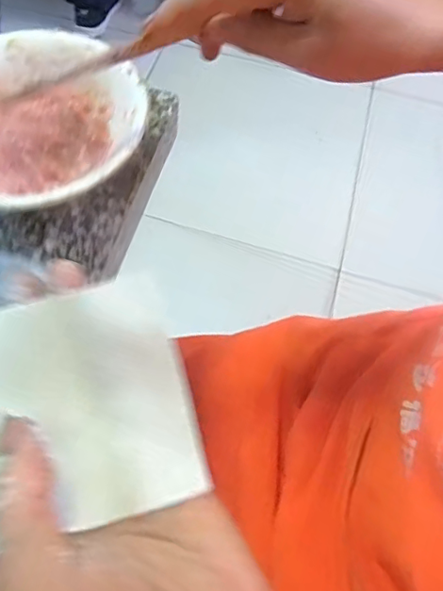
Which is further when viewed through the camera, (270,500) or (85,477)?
(270,500)

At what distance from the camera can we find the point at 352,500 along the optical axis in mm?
393

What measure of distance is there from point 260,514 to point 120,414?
29.9cm

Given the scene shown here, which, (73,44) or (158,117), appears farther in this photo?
(158,117)

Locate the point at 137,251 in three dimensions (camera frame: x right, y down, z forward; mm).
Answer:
(-195, -104, 1218)

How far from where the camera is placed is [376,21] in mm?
250

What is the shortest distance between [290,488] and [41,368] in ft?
1.049

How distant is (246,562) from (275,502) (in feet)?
0.927

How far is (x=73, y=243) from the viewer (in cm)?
33.4

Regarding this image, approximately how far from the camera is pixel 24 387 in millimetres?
196

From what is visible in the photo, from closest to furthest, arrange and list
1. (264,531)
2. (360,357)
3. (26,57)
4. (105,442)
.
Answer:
(105,442), (26,57), (264,531), (360,357)

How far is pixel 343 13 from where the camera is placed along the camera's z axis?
24.4cm

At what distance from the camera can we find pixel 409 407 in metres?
0.396

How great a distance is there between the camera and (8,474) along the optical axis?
0.558ft

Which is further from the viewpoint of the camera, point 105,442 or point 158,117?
point 158,117

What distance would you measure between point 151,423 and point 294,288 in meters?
1.058

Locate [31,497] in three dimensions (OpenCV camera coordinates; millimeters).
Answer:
(-58, 59, 168)

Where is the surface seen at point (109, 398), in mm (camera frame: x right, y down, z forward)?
(-41, 36, 201)

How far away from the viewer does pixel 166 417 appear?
0.665 ft

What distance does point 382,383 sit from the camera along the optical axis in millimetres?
456

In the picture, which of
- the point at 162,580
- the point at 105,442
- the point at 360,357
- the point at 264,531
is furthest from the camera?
the point at 360,357

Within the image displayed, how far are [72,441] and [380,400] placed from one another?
0.293 metres

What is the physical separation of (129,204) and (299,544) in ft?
0.928
